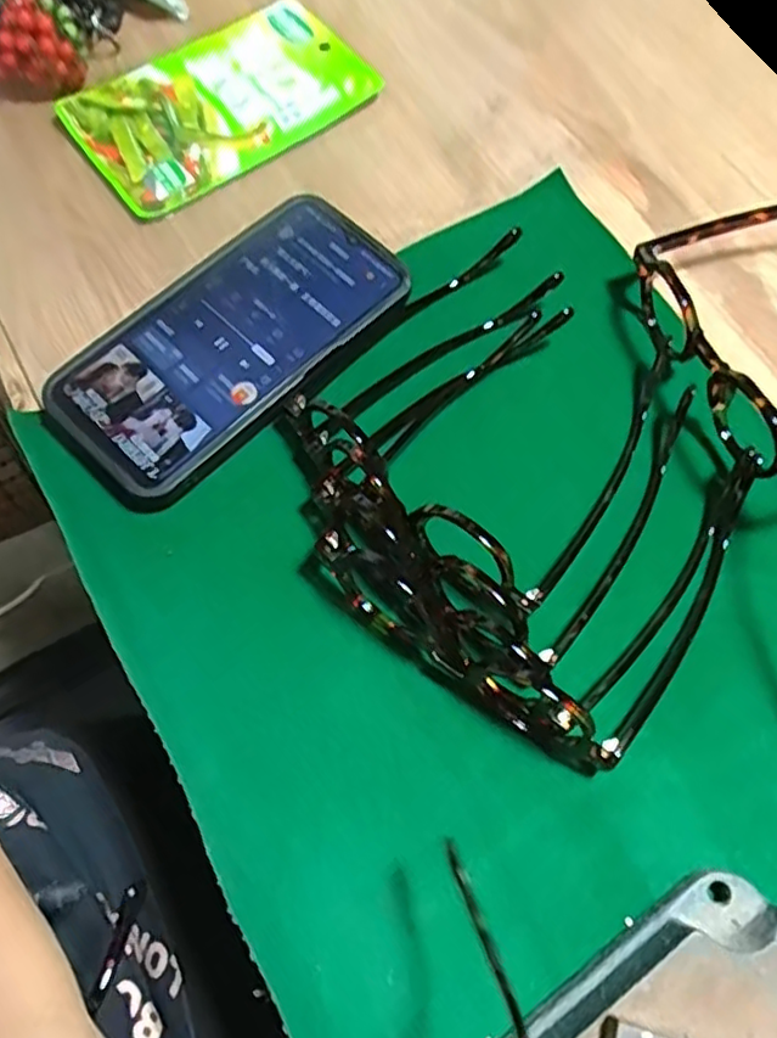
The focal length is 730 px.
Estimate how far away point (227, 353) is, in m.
0.328
